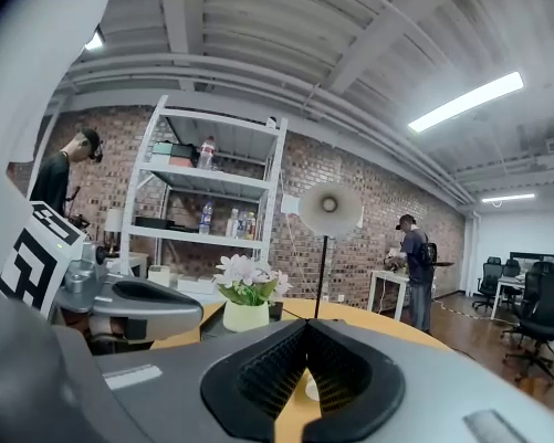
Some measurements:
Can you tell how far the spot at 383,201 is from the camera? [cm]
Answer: 212.8cm.
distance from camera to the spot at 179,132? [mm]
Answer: 1315mm.
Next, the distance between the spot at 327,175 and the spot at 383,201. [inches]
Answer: 38.7in.
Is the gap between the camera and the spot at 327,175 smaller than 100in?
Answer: Yes.
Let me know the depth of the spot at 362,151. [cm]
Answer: 210.4cm.
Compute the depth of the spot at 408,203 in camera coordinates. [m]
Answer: 2.270m.
